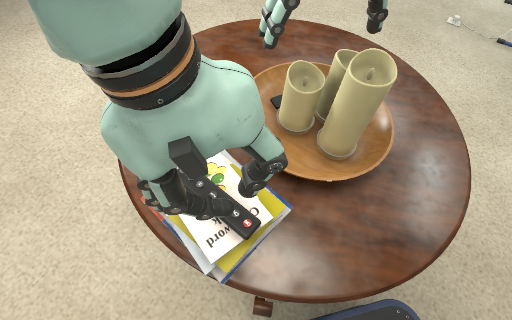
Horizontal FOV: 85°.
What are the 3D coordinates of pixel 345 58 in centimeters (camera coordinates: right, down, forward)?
(19.6, -22.3, 61.3)

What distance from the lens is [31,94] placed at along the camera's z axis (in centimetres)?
135.1

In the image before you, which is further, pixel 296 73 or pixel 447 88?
pixel 447 88

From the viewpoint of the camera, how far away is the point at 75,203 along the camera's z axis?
1070mm

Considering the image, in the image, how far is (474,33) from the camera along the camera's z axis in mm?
1902

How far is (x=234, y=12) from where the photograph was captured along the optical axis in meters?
1.850

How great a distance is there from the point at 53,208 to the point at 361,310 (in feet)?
3.623

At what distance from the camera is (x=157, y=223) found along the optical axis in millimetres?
541

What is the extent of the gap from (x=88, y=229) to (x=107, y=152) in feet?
1.116

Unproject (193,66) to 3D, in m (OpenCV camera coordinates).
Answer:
(-0.034, -0.051, 0.151)

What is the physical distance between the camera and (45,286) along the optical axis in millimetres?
911

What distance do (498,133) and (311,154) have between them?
52.97 inches

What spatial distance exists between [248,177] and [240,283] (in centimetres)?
28.2

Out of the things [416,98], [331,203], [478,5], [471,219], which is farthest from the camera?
[478,5]

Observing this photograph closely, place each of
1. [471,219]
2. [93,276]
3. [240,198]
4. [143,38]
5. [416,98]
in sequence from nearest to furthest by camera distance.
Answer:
1. [143,38]
2. [240,198]
3. [416,98]
4. [93,276]
5. [471,219]

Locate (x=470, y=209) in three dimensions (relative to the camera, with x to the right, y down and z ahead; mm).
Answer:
(896, 207, 1167)

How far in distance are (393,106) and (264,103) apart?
0.353m

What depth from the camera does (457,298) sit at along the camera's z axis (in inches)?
38.34

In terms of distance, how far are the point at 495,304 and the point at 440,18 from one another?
1.872 metres

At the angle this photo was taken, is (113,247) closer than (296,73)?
No

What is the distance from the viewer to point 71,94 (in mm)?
1368

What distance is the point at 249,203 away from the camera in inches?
21.37

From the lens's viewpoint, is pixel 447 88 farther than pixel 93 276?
Yes
